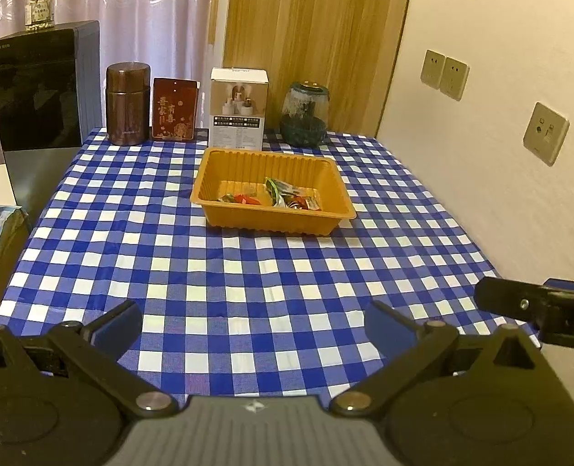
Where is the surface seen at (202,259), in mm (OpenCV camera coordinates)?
(-130, 41, 513)

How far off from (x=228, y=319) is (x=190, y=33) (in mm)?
1490

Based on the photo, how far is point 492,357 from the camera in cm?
7.1

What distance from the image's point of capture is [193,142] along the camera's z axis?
82.3 centimetres

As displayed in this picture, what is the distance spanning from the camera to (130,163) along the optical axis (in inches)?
27.35

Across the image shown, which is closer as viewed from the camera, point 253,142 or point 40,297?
point 40,297

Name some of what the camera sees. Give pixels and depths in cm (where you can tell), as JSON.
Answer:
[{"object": "brown canister", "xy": [127, 102], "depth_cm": 69.0}, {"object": "wrapped snacks", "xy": [279, 196], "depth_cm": 63.9}, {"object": "orange plastic tray", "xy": [238, 216], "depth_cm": 55.8}, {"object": "glass jar", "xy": [305, 114]}, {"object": "red printed box", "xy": [175, 115], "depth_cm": 76.0}, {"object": "white carton", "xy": [238, 107], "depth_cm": 74.9}]

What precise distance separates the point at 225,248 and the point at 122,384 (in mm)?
484

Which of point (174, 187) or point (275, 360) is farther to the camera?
point (174, 187)

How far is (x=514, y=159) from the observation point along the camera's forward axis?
0.554m

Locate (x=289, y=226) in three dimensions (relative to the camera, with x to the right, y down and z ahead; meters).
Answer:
(0.005, -0.011, 0.582)

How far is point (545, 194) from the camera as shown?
0.489m

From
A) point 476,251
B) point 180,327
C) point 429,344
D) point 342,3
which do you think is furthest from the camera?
point 342,3

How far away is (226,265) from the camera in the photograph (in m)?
0.514

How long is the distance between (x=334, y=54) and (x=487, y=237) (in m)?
0.623

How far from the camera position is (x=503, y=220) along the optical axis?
0.593 metres

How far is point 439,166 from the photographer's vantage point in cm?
78.5

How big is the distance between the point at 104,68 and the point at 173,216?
133.6 cm
